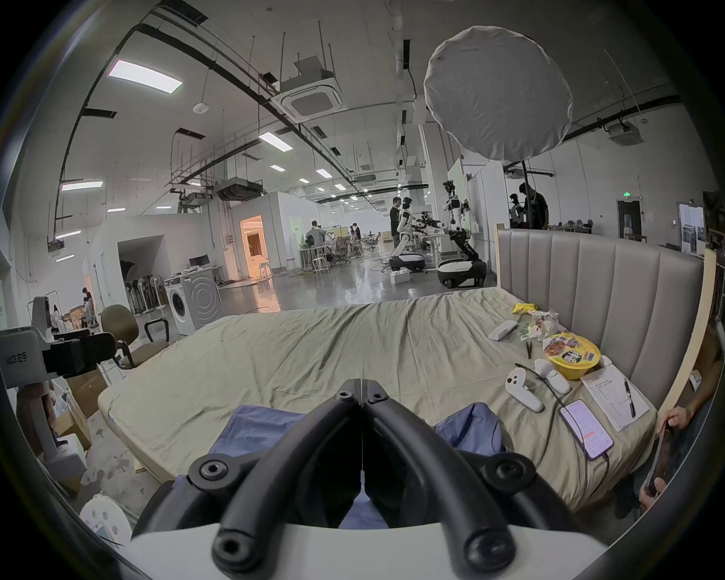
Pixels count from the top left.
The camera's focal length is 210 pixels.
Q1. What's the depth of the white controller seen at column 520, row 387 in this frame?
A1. 38 cm

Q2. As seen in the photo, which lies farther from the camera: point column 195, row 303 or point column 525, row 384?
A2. point column 195, row 303

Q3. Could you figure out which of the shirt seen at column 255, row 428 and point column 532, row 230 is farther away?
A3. point column 532, row 230

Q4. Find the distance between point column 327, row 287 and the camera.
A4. 432 cm

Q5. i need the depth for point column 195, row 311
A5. 223 cm

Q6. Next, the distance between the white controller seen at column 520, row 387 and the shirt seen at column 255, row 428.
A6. 64 cm

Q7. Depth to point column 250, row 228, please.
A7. 708 cm

